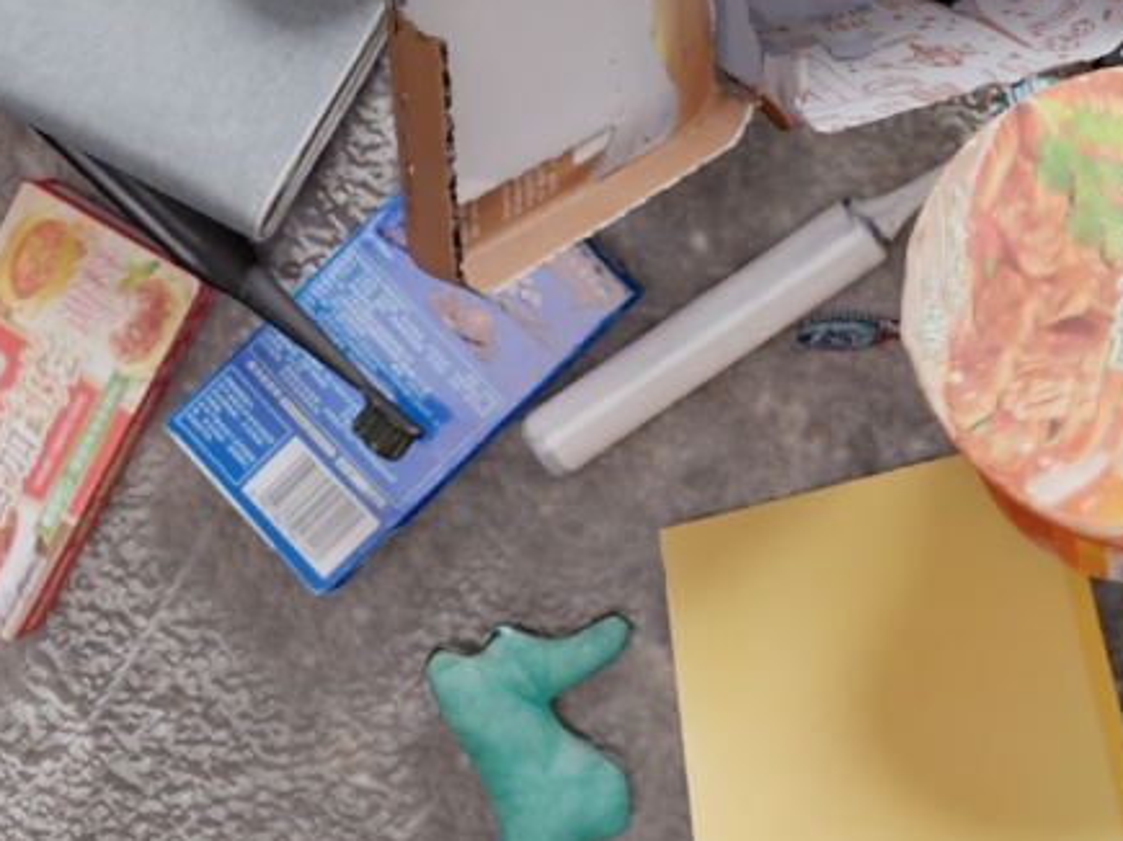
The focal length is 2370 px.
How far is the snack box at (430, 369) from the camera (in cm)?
83.2
